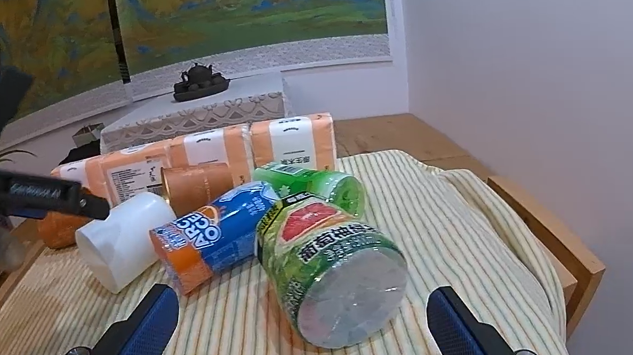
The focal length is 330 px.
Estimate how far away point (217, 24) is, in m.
1.54
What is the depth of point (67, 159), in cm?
134.6
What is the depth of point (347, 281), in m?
0.18
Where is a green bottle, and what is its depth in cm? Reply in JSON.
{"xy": [342, 190], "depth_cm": 30.9}
